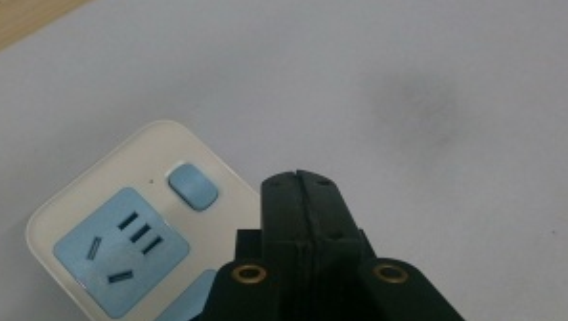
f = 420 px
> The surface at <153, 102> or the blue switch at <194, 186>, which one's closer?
blue switch at <194, 186>
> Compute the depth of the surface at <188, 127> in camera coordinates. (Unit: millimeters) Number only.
194
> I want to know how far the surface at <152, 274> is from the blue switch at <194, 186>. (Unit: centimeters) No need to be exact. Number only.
3
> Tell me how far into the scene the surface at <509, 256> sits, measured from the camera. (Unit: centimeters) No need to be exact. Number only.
19
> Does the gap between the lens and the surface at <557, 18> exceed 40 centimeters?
no
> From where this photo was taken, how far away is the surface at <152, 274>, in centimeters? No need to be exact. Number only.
13
